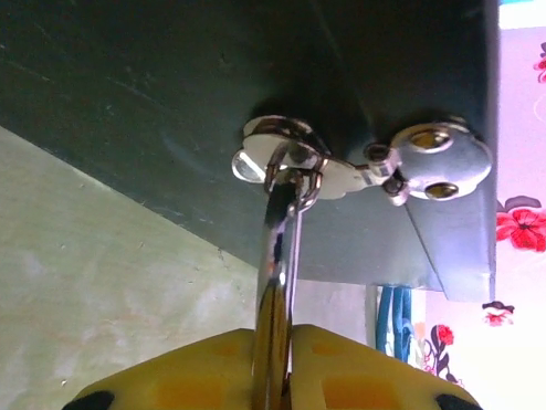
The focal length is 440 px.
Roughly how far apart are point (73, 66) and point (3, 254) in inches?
1.90

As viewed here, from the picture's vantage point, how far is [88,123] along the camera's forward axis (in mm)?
71

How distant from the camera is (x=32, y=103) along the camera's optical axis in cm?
6.7

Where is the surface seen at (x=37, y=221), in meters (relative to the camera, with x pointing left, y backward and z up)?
(0.050, -0.090, -0.003)

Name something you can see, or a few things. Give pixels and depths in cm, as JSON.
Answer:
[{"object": "metal hasp", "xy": [277, 137], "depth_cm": 6.0}, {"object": "padlock", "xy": [273, 291], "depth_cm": 6.1}]

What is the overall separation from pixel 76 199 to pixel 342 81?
0.07m

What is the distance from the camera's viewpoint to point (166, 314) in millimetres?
128

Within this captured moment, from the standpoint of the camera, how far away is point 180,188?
0.312 feet

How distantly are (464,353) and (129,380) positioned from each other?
70.8cm

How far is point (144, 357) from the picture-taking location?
0.12 m

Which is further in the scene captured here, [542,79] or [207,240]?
[542,79]

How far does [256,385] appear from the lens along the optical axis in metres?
0.07

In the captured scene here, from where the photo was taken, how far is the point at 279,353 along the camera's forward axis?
0.206 ft

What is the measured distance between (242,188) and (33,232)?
0.147 feet

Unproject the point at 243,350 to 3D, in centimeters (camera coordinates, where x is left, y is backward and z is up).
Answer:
(0.5, -7.8, -2.6)

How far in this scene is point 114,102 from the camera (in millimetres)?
62

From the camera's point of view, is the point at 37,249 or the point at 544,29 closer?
the point at 37,249

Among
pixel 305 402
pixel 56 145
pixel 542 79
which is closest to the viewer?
pixel 305 402
